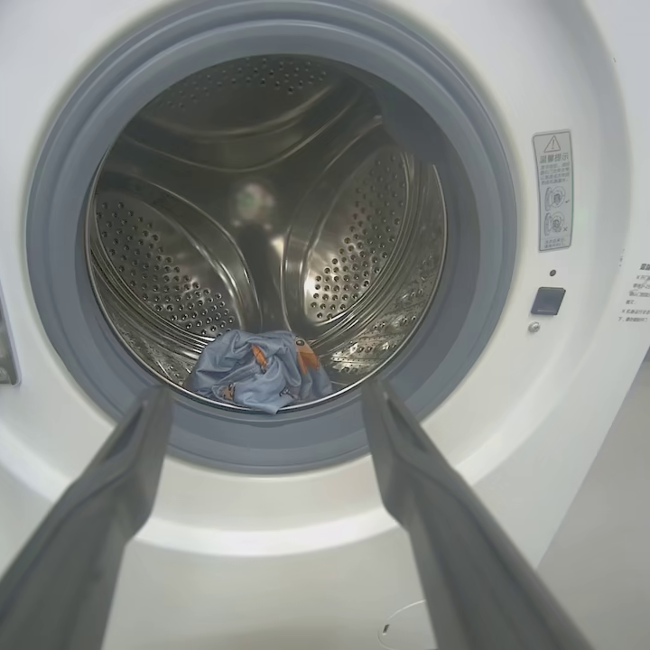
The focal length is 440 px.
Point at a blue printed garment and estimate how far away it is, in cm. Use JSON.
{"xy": [248, 373], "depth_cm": 44.6}
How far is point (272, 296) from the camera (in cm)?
68.5
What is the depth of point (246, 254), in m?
0.649
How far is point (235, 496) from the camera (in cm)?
38.6
